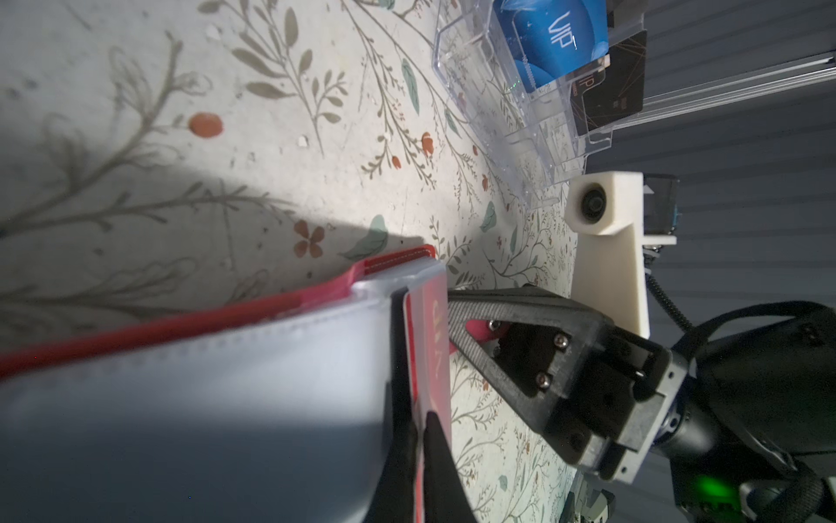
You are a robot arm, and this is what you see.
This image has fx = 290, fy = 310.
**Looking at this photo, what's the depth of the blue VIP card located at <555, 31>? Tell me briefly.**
About 181 millimetres from the camera.

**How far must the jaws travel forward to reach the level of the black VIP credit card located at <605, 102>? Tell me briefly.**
Estimated 221 millimetres.

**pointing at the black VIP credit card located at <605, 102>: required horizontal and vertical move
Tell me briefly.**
I'd say 161 millimetres to the right and 88 millimetres up.

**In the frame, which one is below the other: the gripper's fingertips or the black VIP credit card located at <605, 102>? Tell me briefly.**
The gripper's fingertips appear below the black VIP credit card located at <605, 102> in the frame.

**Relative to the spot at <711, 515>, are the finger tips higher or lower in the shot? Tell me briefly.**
The finger tips are higher in the shot.

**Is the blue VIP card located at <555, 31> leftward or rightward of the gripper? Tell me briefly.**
Right, no doubt.

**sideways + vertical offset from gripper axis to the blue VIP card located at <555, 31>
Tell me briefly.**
It's 85 millimetres to the right and 125 millimetres up.

